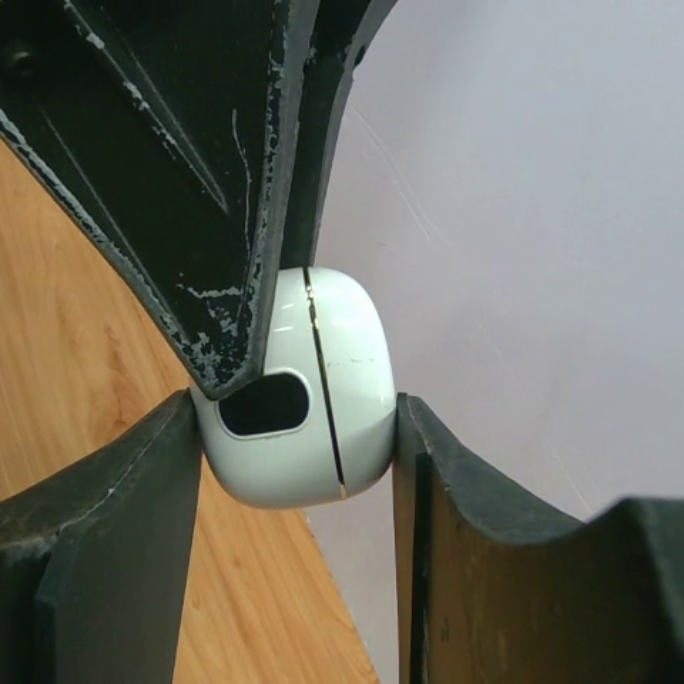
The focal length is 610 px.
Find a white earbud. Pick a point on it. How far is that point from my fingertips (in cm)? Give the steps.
Where the fingertips would meet: at (288, 412), depth ≈ 14.9 cm
White earbud: at (299, 433), depth ≈ 13.0 cm
Ahead = object depth - fingertip depth = 13.0 - 14.9 = -1.9 cm
Right of the fingertips ≈ 0.3 cm
Down from the fingertips ≈ 0.2 cm
Total distance = √(ahead² + right² + down²) = √((-1.9)² + 0.3² + 0.2²) = 1.9 cm
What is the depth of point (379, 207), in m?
0.514
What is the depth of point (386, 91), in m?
0.506
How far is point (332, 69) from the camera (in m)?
0.139
